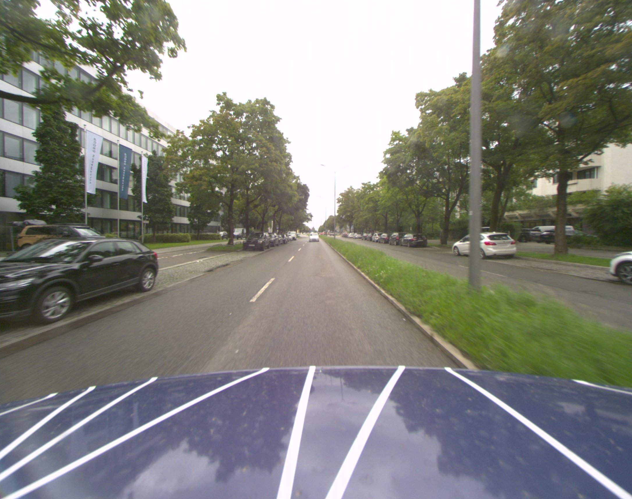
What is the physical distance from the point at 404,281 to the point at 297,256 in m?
12.9

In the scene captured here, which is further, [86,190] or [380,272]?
[86,190]

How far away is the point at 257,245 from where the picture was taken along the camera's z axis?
23.0 meters

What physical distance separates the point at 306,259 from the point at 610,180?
38.2m

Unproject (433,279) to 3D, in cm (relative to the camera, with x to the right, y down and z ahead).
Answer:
(289, 71, 655)

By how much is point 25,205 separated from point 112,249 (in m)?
21.3

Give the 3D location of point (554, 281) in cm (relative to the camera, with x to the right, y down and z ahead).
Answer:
(795, 105, 893)

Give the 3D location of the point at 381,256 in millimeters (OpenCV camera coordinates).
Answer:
(2951, 301, 11940)

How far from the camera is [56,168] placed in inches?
793

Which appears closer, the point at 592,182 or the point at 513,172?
the point at 513,172

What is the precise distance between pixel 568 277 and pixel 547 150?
6870mm

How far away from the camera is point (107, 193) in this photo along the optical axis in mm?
31936

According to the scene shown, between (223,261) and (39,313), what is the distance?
1145 centimetres

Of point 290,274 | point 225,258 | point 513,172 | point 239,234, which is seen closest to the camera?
point 290,274

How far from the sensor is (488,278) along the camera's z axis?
9357 mm

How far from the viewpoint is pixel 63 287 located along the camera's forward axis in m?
4.91

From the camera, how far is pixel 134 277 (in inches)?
270

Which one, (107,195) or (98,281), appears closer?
(98,281)

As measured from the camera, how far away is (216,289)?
827 cm

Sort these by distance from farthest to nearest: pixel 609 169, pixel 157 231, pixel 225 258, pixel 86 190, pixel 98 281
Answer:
pixel 157 231 > pixel 609 169 > pixel 86 190 > pixel 225 258 > pixel 98 281

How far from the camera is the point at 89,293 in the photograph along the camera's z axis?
555 centimetres

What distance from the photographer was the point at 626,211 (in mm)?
17542

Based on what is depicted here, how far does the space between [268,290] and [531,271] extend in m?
11.2
